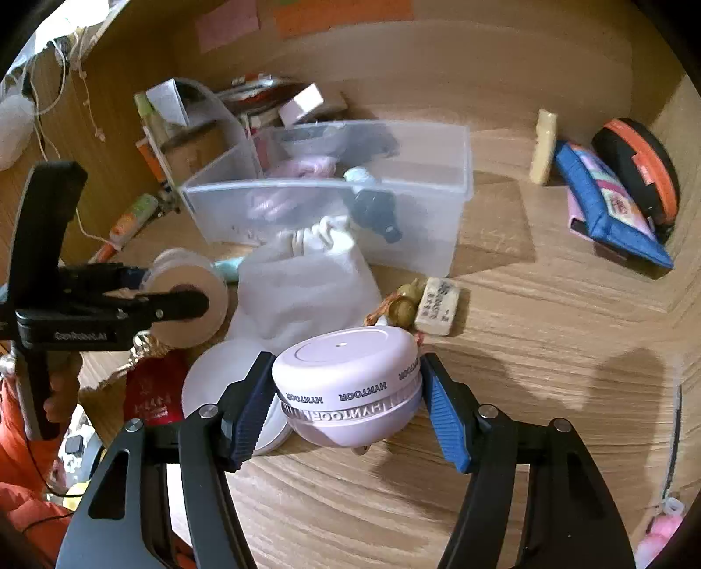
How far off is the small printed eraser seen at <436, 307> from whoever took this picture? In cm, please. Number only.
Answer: 16.4
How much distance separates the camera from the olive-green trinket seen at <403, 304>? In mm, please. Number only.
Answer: 164
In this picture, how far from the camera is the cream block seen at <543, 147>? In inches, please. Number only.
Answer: 8.9
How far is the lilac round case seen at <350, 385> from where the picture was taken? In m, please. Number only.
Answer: 0.081
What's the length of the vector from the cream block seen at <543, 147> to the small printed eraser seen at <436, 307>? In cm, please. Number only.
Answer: 26.5
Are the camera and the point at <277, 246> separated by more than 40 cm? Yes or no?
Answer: No.
